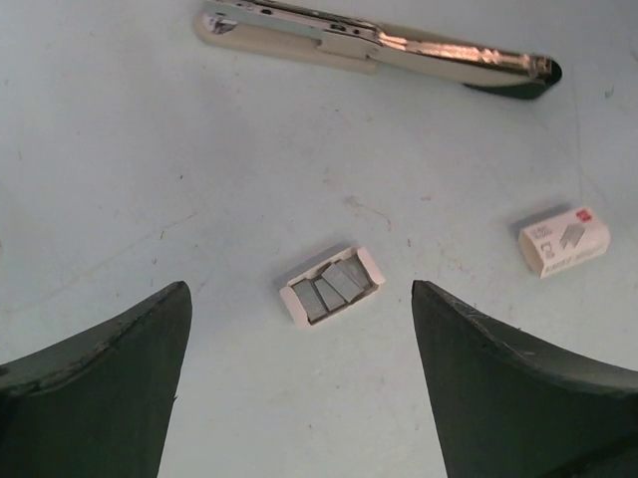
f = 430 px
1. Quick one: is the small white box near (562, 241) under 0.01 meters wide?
No.
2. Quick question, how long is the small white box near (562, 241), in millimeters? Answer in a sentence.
End to end, the small white box near (562, 241) spans about 57 millimeters.
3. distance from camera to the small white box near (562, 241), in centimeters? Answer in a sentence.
The estimated depth of the small white box near (562, 241) from the camera is 29.3 centimeters.
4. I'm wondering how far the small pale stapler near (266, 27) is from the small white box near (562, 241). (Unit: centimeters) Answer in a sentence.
The direct distance between the small white box near (562, 241) and the small pale stapler near (266, 27) works out to 27.2 centimeters.
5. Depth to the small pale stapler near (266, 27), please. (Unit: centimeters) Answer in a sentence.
The z-distance from the camera to the small pale stapler near (266, 27) is 33.7 centimeters.
